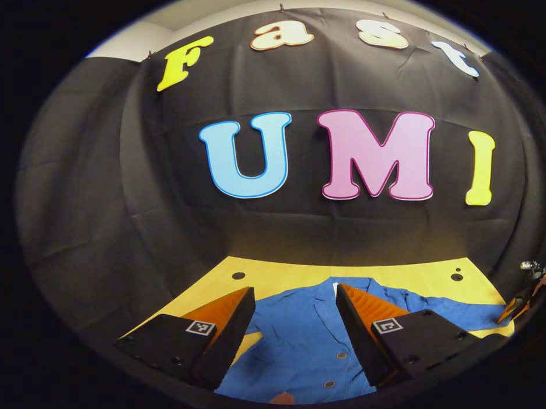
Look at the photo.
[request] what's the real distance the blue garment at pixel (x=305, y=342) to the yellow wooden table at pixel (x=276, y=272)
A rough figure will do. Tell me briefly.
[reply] Close to 38 cm.
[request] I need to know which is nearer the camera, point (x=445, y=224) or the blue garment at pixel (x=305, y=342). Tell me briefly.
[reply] That's the blue garment at pixel (x=305, y=342).
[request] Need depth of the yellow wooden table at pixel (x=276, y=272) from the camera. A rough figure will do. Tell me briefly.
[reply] That's 68 cm.
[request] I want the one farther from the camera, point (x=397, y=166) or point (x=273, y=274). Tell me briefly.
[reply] It's point (x=273, y=274).
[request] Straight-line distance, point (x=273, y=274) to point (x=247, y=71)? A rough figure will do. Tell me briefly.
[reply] Roughly 84 cm.
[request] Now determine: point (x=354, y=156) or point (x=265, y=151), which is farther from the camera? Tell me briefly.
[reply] Point (x=265, y=151) is deeper.
